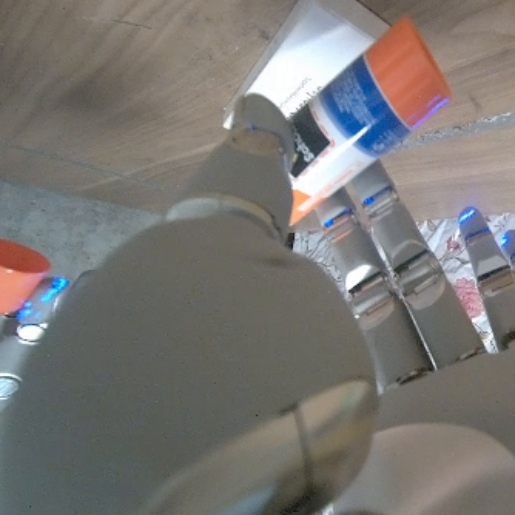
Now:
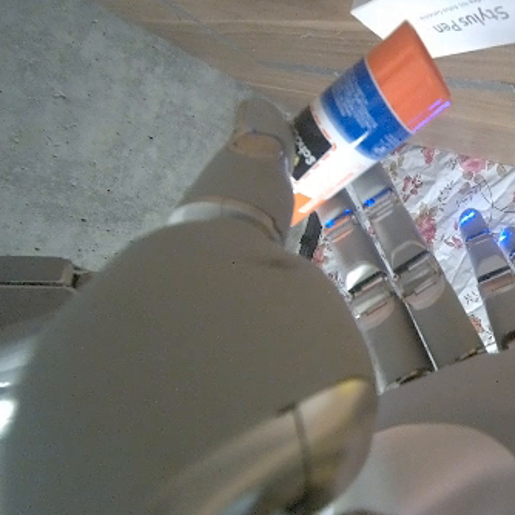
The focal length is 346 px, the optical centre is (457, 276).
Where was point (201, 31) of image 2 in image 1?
[128, 183]
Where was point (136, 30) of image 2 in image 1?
[75, 200]
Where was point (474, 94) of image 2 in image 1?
hidden
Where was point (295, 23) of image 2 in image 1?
[197, 151]
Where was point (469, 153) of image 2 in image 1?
hidden
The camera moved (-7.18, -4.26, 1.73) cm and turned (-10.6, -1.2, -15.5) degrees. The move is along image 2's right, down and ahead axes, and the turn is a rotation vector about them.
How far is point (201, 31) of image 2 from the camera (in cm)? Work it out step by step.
Match in image 1: (128, 183)
Lens distortion: small, but non-square pixels can throw off triangulation
Depth by eye: about 46.3 cm
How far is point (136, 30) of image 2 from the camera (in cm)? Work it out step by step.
Match in image 1: (75, 200)
Lens distortion: small, but non-square pixels can throw off triangulation
Depth by eye: about 54.2 cm
